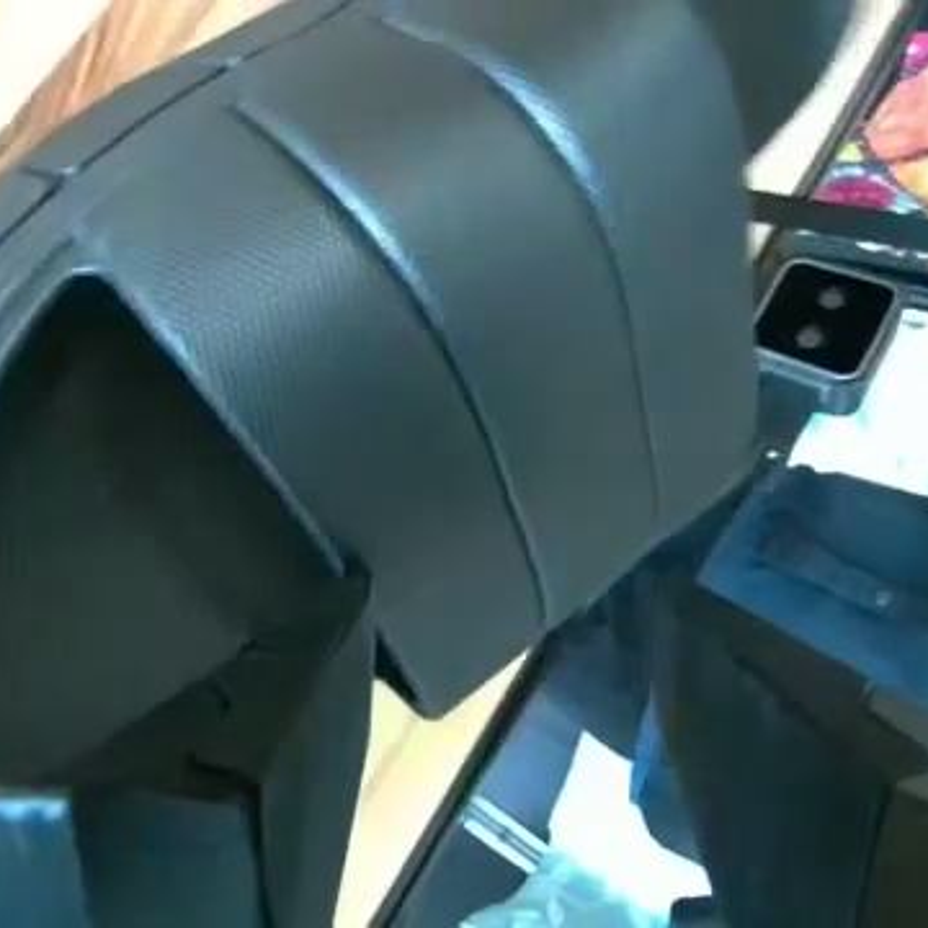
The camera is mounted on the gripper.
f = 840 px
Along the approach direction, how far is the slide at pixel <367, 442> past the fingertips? About 0.7 cm.
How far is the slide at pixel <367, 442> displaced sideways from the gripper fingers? Left 2.1 cm.
